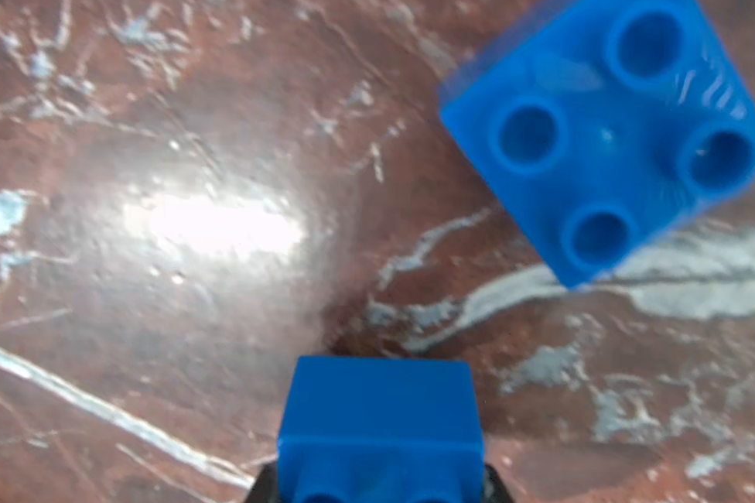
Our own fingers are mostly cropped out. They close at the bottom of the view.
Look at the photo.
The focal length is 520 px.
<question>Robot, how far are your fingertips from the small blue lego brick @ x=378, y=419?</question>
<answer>2.0 centimeters</answer>
